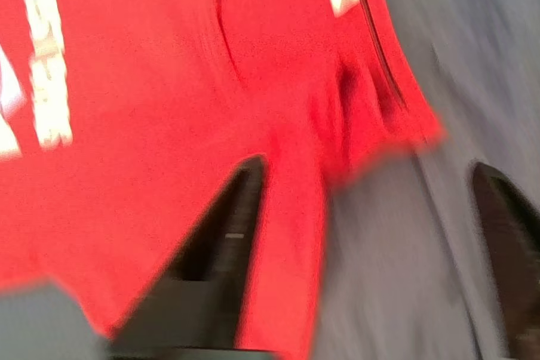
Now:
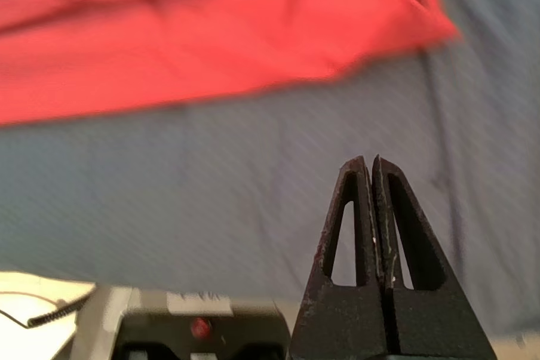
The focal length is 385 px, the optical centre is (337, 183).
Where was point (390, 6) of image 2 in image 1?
[367, 117]
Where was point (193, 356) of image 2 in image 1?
out of view
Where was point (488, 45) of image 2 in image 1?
[489, 141]
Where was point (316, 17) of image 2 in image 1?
[288, 133]
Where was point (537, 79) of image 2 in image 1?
out of view
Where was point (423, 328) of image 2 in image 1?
on the gripper
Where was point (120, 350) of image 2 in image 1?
out of view
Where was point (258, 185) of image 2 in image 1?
hidden
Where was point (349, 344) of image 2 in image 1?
on the gripper
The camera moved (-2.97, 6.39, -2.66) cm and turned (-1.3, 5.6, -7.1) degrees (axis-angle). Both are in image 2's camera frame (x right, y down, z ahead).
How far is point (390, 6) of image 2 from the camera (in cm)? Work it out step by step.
In image 1: (367, 117)
Lens distortion: small
Corrected for the turn = (367, 117) rotated by (1.3, -5.6, 7.1) degrees = (338, 110)
Shift in y = 110 - 6 = 104 px
Pixels from centre = 110 - 183 = -73 px
Depth = (focal length * move down - pixels from centre * move ahead) / shift = (385 * 6.39 - (-73) * (-2.66)) / 104 = (2460.15 - 194.18) / 104 = 2265.97 / 104 = 21.8 cm
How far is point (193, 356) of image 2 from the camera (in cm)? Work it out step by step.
In image 1: out of view, so can't triangulate
Depth by eye ≈ 59.2 cm
